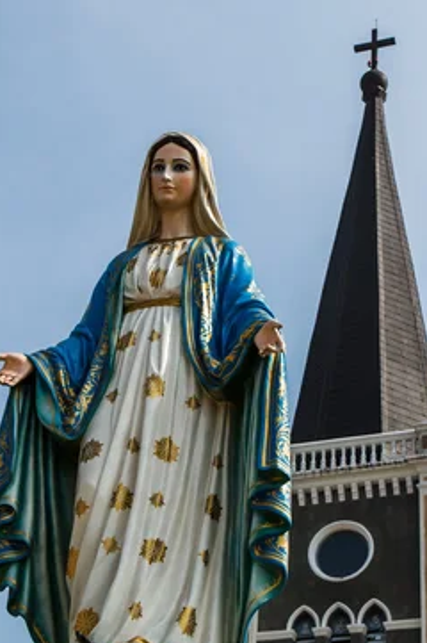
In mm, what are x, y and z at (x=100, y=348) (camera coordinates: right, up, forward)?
(-493, -116, 15208)

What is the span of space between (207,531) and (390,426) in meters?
62.4

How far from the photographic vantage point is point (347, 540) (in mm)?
72301

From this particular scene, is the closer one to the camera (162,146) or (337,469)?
(162,146)

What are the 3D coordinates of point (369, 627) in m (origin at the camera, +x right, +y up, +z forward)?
(3.07, -6.04, 69.02)

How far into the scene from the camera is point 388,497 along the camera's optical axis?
72346 millimetres

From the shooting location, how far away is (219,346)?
14849 millimetres

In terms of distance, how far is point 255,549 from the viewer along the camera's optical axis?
1376cm

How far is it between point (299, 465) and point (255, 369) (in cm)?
6035

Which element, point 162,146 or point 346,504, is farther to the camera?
point 346,504

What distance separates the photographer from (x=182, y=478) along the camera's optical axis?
46.8 feet

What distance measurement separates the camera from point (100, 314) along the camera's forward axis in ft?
51.5

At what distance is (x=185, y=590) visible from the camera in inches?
542

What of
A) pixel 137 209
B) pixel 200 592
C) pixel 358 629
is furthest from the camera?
pixel 358 629

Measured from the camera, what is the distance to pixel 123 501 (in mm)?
14119

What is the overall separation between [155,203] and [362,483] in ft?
186

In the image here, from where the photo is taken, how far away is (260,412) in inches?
561

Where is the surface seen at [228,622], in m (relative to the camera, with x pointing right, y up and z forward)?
(0.06, -1.19, 13.85)

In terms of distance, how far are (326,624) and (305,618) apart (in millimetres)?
1075

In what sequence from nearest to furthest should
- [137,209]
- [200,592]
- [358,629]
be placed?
[200,592], [137,209], [358,629]

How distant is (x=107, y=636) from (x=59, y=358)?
2082 mm

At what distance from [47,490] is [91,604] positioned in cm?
111

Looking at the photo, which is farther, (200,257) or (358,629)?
(358,629)
